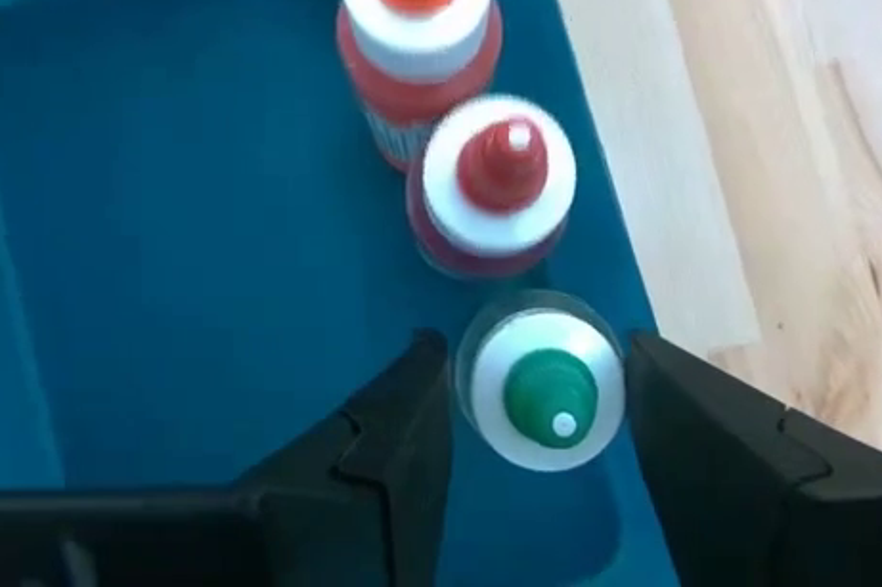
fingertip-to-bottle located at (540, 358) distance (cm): 1.2
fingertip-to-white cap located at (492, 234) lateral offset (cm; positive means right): -0.8
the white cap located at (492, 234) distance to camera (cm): 10.8
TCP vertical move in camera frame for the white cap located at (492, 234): up
